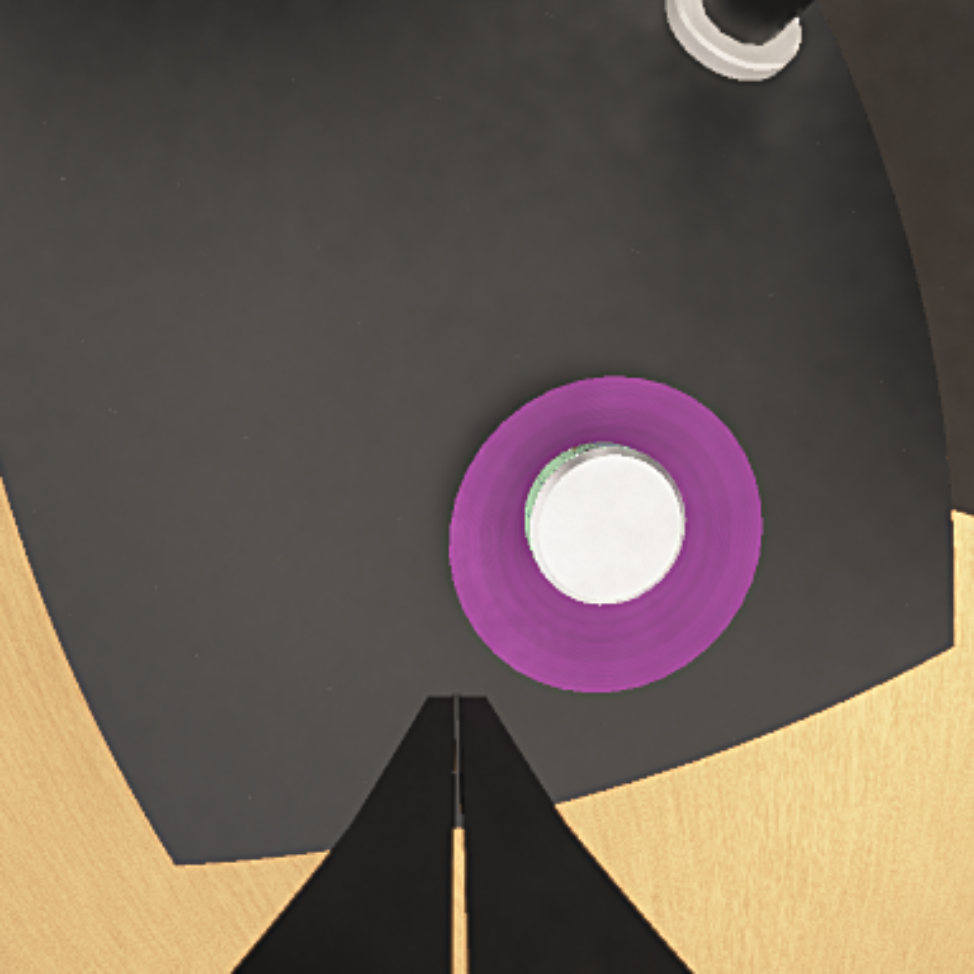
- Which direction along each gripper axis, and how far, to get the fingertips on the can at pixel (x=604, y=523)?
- Right 7.7 centimeters, up 0.6 centimeters, forward 18.4 centimeters.
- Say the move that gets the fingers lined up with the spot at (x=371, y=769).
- Left 5.5 centimeters, down 17.0 centimeters.
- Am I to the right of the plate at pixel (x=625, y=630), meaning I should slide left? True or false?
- False.
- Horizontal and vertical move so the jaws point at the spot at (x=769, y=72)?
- Right 19.9 centimeters, up 28.6 centimeters.
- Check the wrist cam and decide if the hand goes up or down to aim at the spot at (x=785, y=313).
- Up.
